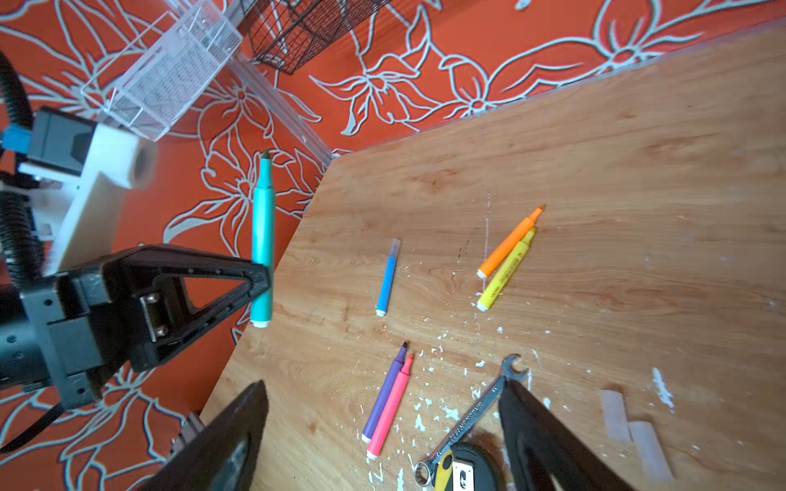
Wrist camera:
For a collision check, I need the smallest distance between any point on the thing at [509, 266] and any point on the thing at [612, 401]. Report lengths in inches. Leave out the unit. 5.0
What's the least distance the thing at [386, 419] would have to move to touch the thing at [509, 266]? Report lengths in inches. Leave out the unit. 4.2
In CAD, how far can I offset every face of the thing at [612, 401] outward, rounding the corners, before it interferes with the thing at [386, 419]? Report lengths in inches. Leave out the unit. 7.9
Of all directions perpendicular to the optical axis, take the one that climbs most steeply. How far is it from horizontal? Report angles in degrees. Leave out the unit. 48
